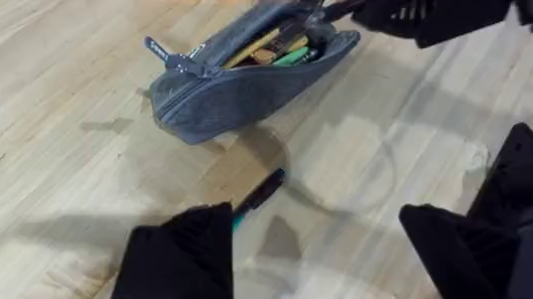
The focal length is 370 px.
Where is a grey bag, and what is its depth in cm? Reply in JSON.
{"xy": [211, 99], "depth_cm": 33.3}
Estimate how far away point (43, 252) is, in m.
0.327
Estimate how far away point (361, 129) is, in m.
0.457
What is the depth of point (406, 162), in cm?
46.8
